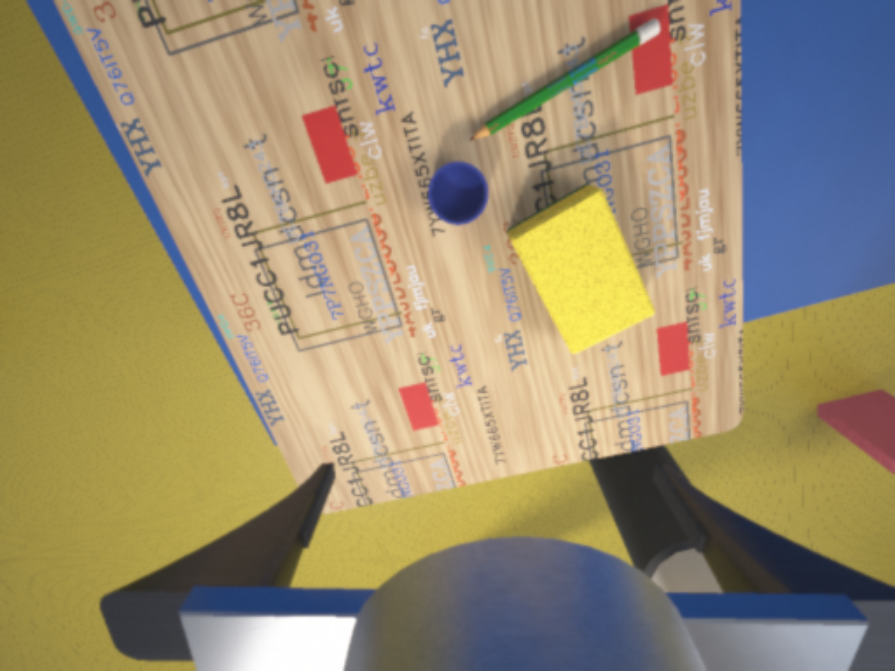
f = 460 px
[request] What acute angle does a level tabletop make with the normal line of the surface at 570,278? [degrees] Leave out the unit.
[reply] 90
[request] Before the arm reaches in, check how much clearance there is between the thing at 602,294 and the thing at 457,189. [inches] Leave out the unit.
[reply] 1
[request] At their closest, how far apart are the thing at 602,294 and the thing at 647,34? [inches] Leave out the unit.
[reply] 2
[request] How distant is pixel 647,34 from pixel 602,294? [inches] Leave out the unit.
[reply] 6
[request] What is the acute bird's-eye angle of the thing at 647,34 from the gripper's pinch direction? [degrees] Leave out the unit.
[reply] 29
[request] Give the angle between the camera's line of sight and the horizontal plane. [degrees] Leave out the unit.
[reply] 66
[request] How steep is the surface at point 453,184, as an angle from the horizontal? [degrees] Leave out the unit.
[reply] 0
